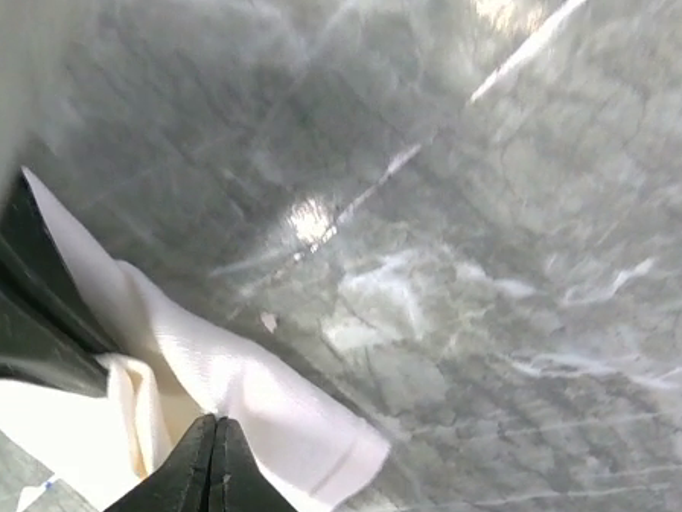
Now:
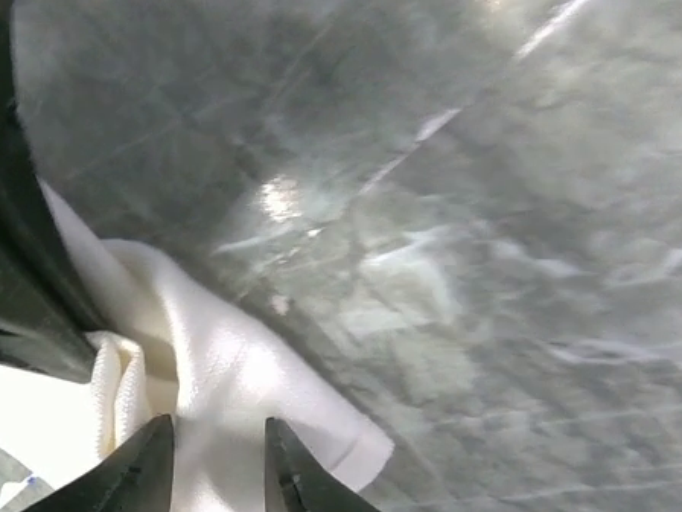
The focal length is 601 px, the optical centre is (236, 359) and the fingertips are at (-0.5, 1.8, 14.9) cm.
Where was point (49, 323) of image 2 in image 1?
[57, 353]
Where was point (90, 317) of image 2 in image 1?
[98, 341]
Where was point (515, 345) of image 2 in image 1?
[481, 359]
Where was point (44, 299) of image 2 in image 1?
[52, 332]
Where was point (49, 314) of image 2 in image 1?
[57, 345]
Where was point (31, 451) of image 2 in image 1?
[59, 458]
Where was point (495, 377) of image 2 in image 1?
[465, 388]
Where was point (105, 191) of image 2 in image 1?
[114, 219]
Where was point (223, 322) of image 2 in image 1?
[217, 342]
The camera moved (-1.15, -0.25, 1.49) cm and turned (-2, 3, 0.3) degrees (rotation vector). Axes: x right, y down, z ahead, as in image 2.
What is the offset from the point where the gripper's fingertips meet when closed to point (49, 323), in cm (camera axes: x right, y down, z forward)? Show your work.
Match in image 1: (57, 353)
Lens distortion: small
Without the rotation = (57, 353) rotated by (2, -3, -0.3) degrees = (22, 333)
Parallax in x = 22 - 49 = -27 px
Pixels from centre = 22 - 236 = -214 px
Depth = (focal length * move right - pixels from centre * move ahead) / parallax = (601 * (-1.15) - (-214) * 1.49) / (-27) = (-691.15 - (-318.86)) / (-27) = -372.29 / (-27) = 13.8 cm
Right of the camera = (x - centre x) * depth / focal length = (49 - 236) * 13.8 / 601 = -4.3 cm
Down from the camera = (y - centre y) * depth / focal length = (323 - 359) * 13.8 / 601 = -0.8 cm
Offset = (right, down, depth) - fingertips = (-4.3, -0.8, 13.8) - (-0.5, 1.8, 14.9) = (-3.8, -2.6, -1.1) cm
Between the fingers? no
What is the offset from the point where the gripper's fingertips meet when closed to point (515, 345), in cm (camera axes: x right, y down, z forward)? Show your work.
Match in image 1: (481, 359)
Lens distortion: small
Without the rotation = (481, 359) rotated by (2, -3, -0.3) degrees = (445, 337)
Parallax in x = 445 - 515 = -70 px
Pixels from centre = 445 - 236 = 209 px
Depth = (focal length * move right - pixels from centre * move ahead) / parallax = (601 * (-1.15) - 209 * 1.49) / (-70) = (-691.15 - 311.41) / (-70) = -1002.56 / (-70) = 14.3 cm
Right of the camera = (x - centre x) * depth / focal length = (515 - 236) * 14.3 / 601 = 6.6 cm
Down from the camera = (y - centre y) * depth / focal length = (345 - 359) * 14.3 / 601 = -0.3 cm
Offset = (right, down, depth) - fingertips = (6.6, -0.3, 14.3) - (-0.5, 1.8, 14.9) = (7.1, -2.1, -0.6) cm
Between the fingers? no
